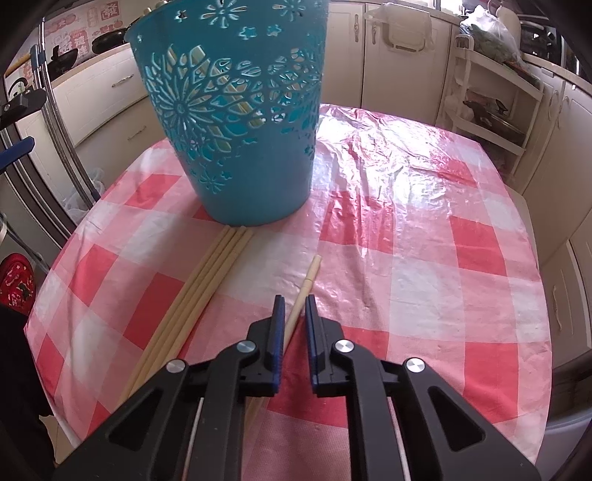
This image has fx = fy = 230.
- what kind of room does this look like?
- it looks like a kitchen, with cabinets and pans around.
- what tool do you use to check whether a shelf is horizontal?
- a spirit level
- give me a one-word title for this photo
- sticks
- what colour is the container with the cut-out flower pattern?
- it's teal blue.
- Estimate how far the holder at (237, 122) lies from the cloth at (426, 259) in the physical scene. Report lengths in millimetres. Format: JSON
- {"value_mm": 148}
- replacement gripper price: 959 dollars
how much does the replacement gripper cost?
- 959 dollars
